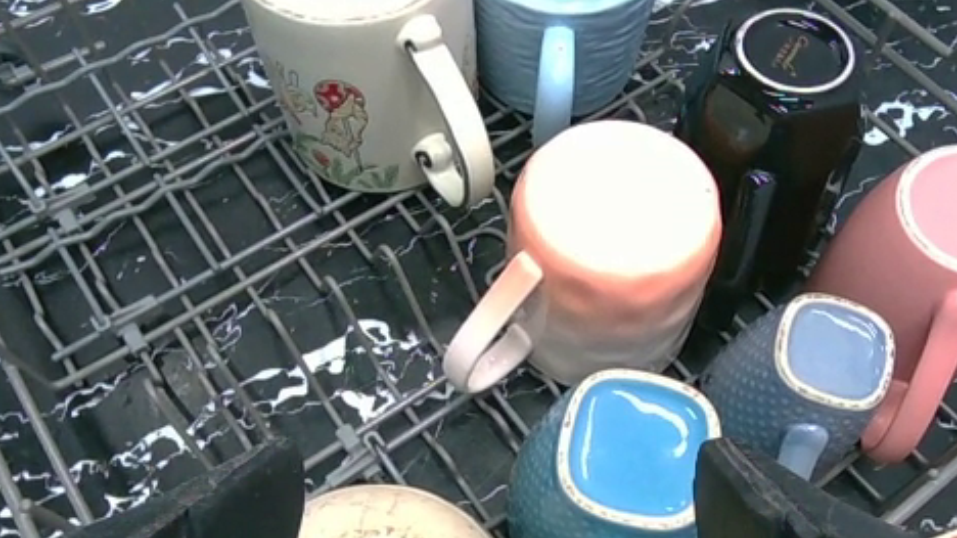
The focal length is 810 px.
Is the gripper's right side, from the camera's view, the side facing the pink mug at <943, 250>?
Yes.
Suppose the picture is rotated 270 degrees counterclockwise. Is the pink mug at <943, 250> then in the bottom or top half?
Bottom.
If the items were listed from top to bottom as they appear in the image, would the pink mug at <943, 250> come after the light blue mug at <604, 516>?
No.
